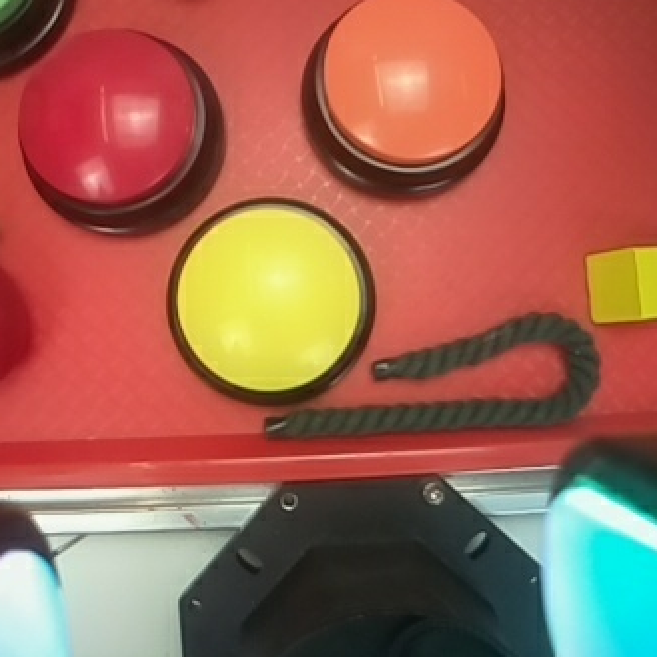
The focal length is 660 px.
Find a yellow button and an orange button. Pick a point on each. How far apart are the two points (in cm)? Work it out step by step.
Yellow button: at (274, 292), depth ≈ 25.5 cm
Orange button: at (408, 82), depth ≈ 26.3 cm
Offset in the image plane ≈ 10.0 cm
Depth offset = 26.3 − 25.5 = 0.8 cm
Total distance = √(offset in the image plane² + depth offset²) = √(10.0² + 0.8²) = 10.0 cm
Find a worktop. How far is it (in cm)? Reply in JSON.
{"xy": [104, 508], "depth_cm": 29.0}
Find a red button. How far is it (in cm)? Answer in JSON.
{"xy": [108, 120], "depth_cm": 26.0}
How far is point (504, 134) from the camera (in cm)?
29.9
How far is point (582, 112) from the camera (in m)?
0.30
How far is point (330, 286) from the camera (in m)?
0.26
